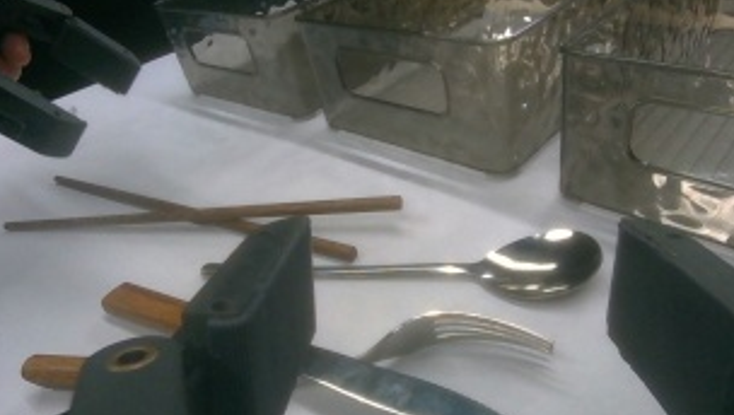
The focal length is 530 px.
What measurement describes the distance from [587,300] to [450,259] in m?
0.064

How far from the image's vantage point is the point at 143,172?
1.216 ft

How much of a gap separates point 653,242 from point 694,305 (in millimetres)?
15

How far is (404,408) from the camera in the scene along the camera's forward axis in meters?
0.165

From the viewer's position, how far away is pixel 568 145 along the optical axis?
9.41 inches

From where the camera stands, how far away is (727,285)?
7.1 centimetres

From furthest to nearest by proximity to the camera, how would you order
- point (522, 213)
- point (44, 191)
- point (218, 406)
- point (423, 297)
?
point (44, 191) → point (522, 213) → point (423, 297) → point (218, 406)

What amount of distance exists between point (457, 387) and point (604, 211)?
0.120m

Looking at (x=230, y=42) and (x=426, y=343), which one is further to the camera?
(x=230, y=42)

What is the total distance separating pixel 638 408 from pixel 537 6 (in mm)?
417

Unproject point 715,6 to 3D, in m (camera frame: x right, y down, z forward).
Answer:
(0.262, -0.152, 0.372)

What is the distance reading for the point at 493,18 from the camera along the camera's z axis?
1.617ft

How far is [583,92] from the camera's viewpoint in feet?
0.717

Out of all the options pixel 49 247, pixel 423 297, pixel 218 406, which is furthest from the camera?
pixel 49 247

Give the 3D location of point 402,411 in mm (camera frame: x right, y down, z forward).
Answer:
(11, 65, 165)

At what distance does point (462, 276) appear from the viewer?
0.230 m

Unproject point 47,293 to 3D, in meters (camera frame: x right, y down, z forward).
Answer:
(-0.161, 0.044, 0.280)

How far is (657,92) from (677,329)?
0.486 ft

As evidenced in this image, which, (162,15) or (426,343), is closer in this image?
(426,343)

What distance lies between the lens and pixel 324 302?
234 mm

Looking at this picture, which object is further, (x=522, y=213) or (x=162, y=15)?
(x=162, y=15)

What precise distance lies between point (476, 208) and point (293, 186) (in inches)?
4.46

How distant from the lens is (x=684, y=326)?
0.244ft
